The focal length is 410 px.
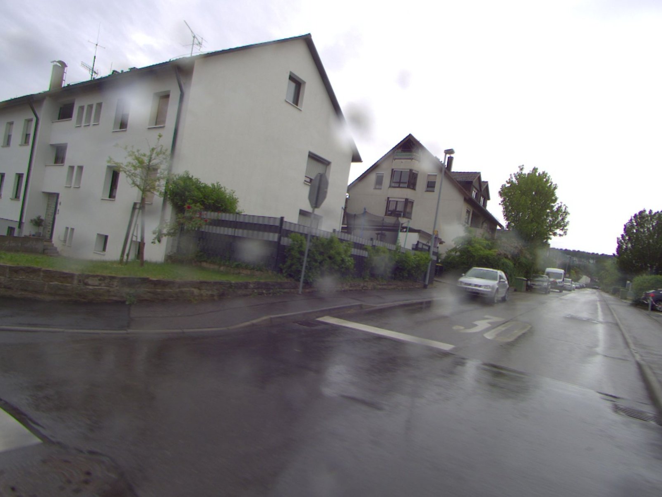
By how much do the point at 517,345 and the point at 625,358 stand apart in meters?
2.45

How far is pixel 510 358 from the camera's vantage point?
23.5ft

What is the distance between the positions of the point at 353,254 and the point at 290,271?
3622 millimetres

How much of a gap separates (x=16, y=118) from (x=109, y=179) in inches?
394

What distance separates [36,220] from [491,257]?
96.1ft

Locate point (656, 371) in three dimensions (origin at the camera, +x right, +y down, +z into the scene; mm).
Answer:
(5790, 2109, 7010)

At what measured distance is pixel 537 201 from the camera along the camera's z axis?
38.9m

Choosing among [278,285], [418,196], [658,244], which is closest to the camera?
[278,285]

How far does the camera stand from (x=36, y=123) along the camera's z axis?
20985mm

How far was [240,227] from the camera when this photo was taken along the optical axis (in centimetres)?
1164

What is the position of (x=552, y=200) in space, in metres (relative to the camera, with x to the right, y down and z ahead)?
(21.58, -4.46, 39.10)

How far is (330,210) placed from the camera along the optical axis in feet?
68.9

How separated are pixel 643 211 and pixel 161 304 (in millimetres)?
63393

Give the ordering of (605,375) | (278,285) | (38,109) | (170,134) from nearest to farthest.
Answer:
1. (605,375)
2. (278,285)
3. (170,134)
4. (38,109)

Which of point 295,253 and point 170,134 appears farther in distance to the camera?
point 170,134

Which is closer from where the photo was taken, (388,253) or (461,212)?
(388,253)

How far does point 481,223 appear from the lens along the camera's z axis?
4273 centimetres

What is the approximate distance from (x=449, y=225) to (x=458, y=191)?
3.11 meters

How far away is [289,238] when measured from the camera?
36.1ft

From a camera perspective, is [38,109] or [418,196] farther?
[418,196]

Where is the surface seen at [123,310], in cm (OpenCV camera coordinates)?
(-360, 103, 720)

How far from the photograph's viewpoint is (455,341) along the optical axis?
8.02 metres

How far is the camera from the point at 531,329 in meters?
10.9
